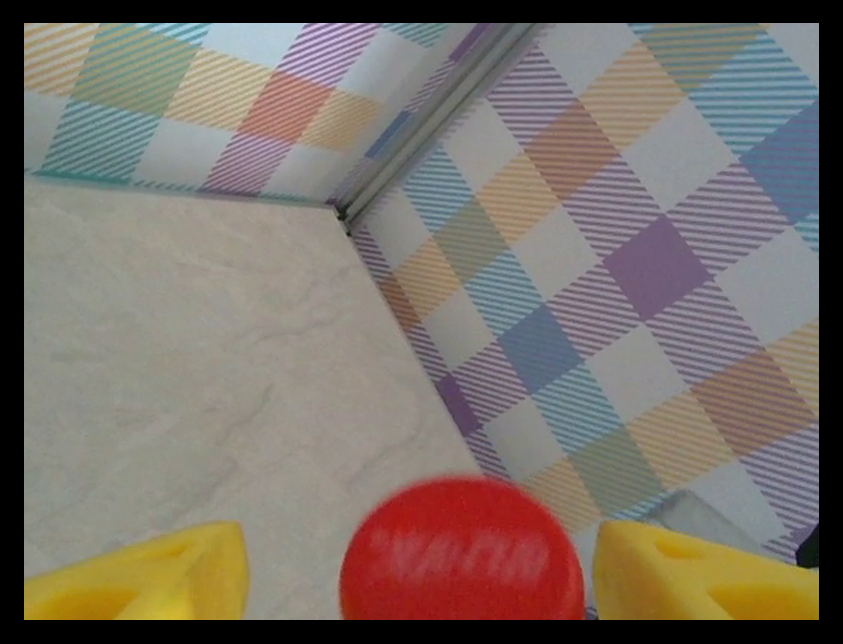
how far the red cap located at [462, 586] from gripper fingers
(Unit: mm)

21

